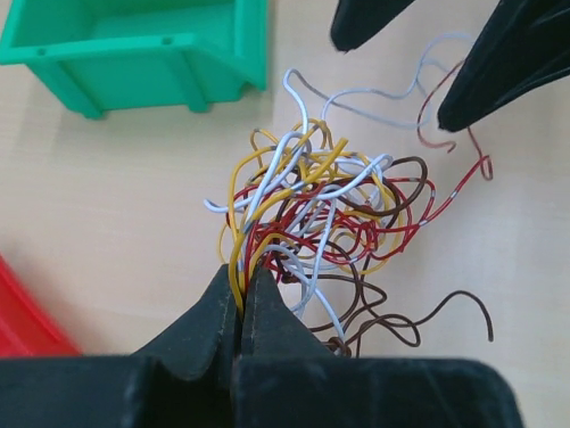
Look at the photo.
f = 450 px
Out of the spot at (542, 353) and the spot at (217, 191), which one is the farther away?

the spot at (217, 191)

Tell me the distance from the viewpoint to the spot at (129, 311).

303mm

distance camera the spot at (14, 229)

336mm

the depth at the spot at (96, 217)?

331mm

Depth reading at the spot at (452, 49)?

348mm

